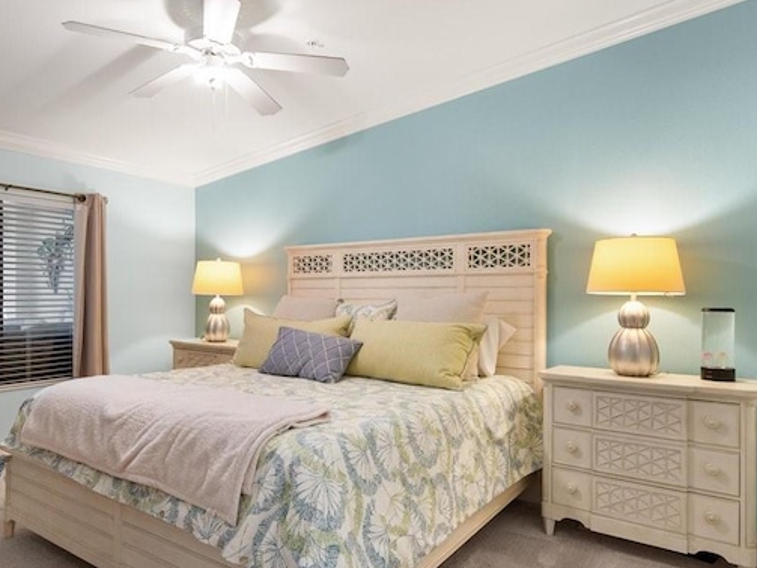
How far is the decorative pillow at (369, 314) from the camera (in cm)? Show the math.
Opposite edges: (335, 313), (396, 312)
Real size ≈ 39.0 cm
Size in the image = √((396 − 335)² + (313 − 312)²) = 61 px
Focal length ≈ 520 px
Depth = focal length × real size / size in the image = 520 × 39.0 / 61 = 332.5 cm
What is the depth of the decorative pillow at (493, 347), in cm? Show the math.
Opposite edges: (506, 321), (479, 375)
Real size ≈ 35.1 cm
Size in the image = √((506 − 479)² + (375 − 321)²) = 60 px
Depth = focal length × real size / size in the image = 520 × 35.1 / 60 = 304.2 cm
